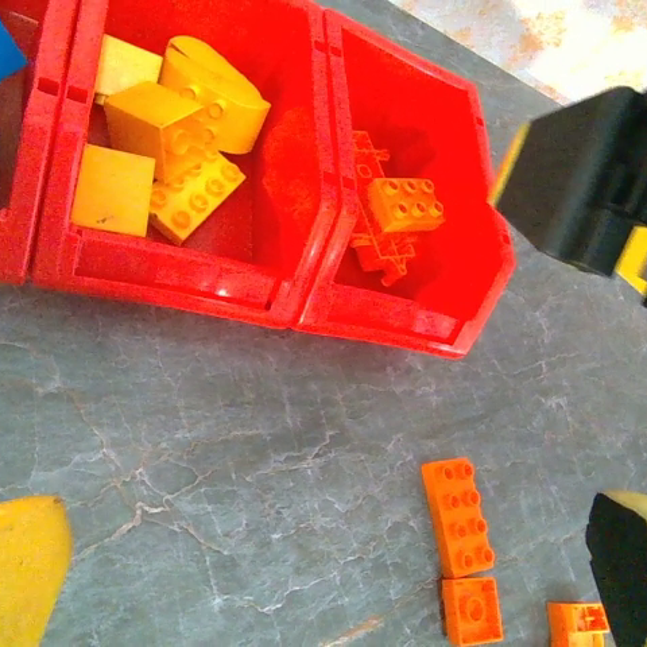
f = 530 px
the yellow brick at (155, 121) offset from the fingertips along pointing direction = 200 millimeters
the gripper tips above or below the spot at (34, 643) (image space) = above
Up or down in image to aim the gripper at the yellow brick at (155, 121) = up
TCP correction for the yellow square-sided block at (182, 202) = left: 77 millimeters, up: 8 millimeters
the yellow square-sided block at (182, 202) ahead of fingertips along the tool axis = 212 millimeters
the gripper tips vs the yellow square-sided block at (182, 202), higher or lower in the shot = lower
